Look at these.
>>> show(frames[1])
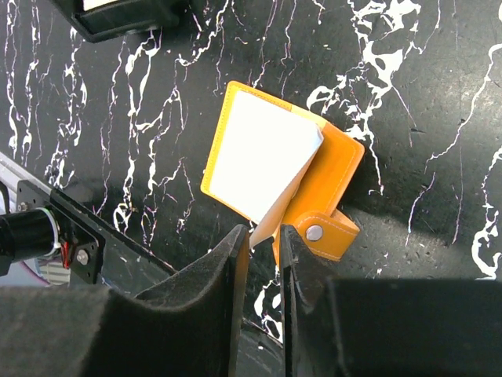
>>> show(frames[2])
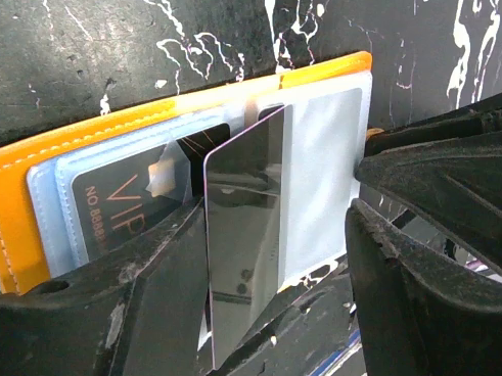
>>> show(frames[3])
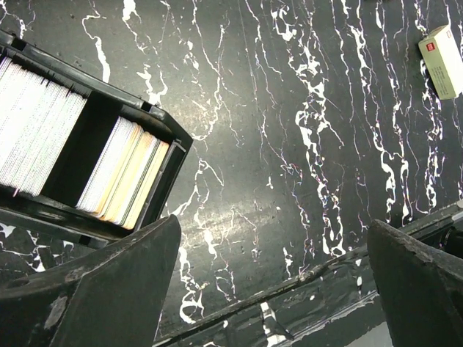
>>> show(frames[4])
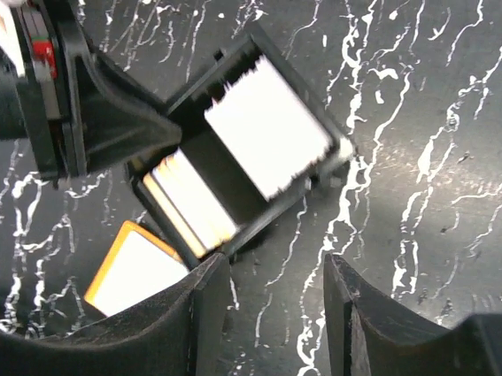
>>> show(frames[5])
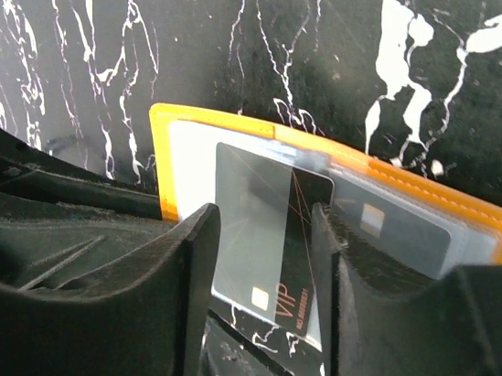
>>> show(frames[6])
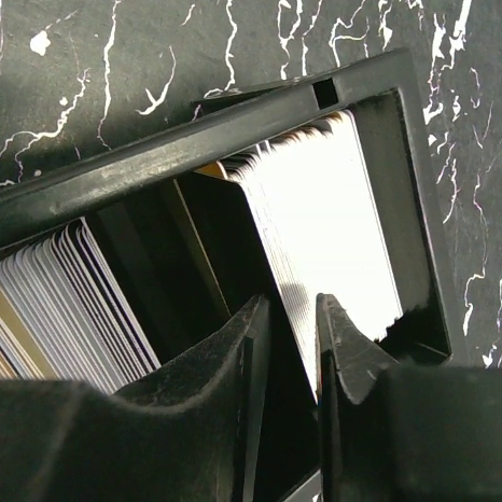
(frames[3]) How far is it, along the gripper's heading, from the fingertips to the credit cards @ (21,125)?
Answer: About 0.097 metres.
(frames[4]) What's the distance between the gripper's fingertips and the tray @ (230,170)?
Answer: About 0.172 metres.
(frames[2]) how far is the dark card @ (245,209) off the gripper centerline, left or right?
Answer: Left: 0.011 metres.
